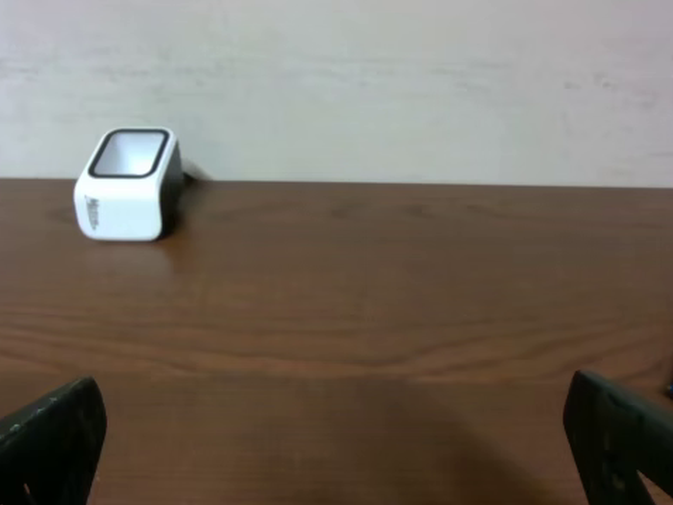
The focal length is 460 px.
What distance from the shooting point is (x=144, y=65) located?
0.540 metres

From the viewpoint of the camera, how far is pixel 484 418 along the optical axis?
294mm

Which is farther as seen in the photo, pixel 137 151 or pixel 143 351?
pixel 137 151

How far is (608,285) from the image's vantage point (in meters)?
0.421

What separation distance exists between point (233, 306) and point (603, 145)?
1.662ft

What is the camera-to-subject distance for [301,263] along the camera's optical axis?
1.468 feet

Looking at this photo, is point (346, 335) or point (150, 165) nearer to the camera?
point (346, 335)

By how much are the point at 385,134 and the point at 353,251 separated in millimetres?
195

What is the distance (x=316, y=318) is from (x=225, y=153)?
0.316 m

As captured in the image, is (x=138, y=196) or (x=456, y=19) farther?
(x=456, y=19)

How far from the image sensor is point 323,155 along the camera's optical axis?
59.9cm

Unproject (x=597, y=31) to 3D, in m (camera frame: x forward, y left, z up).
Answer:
(0.519, -0.296, 0.250)

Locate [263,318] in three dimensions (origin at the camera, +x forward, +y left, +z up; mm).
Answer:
(375, 60, -54)

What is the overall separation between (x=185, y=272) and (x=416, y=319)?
8.60 inches

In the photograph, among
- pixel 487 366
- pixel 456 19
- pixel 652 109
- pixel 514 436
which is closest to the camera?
pixel 514 436

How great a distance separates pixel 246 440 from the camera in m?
0.277

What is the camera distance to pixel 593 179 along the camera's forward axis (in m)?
0.611

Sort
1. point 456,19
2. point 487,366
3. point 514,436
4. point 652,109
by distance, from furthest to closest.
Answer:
point 652,109 → point 456,19 → point 487,366 → point 514,436

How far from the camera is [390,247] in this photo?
1.552ft

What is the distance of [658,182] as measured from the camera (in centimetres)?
61.3

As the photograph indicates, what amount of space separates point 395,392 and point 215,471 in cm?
12.4

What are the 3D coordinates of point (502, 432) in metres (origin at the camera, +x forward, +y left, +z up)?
(0.285, -0.103, -0.112)

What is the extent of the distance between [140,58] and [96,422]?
54.9cm
